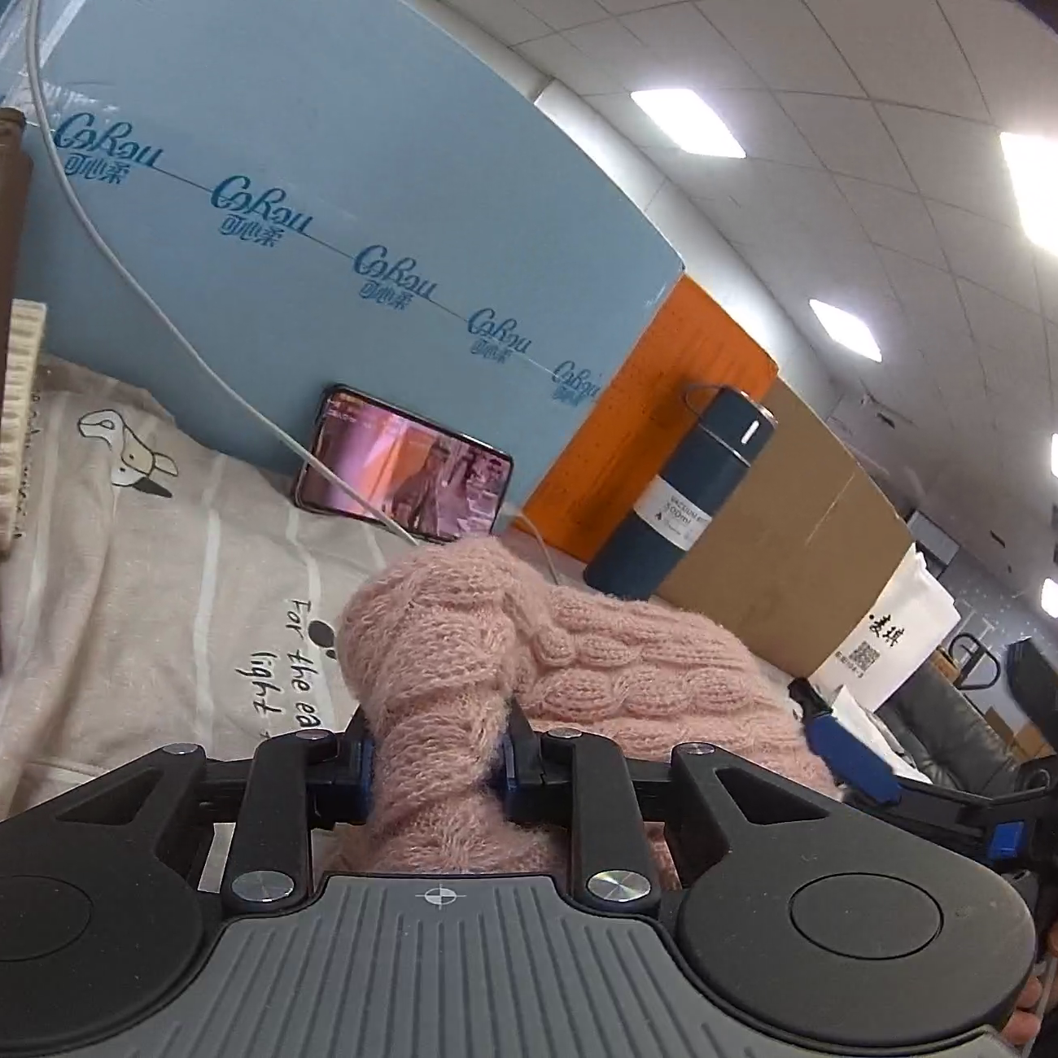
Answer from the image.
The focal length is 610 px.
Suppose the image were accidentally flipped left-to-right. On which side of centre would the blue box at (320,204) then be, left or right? right
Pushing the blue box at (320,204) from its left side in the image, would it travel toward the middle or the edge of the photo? the middle
